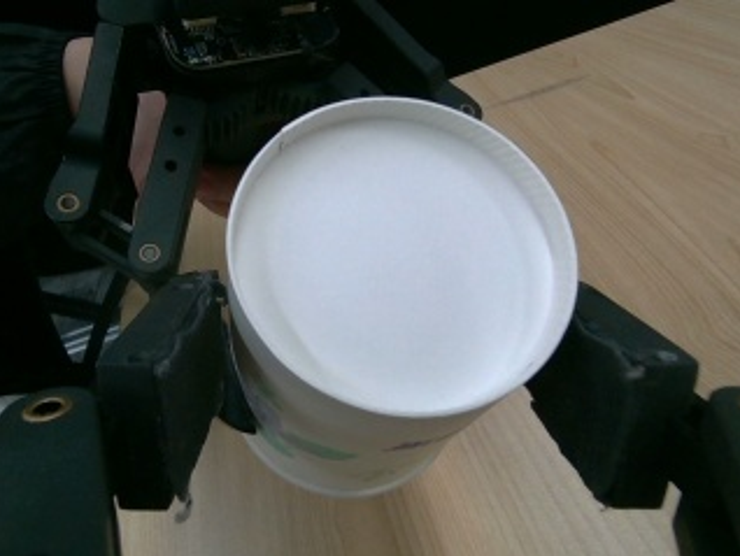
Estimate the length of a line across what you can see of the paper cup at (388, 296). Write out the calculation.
Actual size ≈ 5.1 cm
Endpoints: (231, 296), (573, 296)
Size in the image = 573 − 231 = 342 px
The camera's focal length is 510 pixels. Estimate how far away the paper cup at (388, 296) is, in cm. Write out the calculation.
Depth = focal length × actual size ÷ size in the image = 510 × 5.1 ÷ 342 = 7.6 cm
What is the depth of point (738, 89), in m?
0.347
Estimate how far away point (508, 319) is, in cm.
7.8
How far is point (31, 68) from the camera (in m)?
0.225
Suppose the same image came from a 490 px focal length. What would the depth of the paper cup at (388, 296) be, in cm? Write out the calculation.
Depth = focal length × actual size ÷ size in the image = 490 × 5.1 ÷ 342 = 7.3 cm
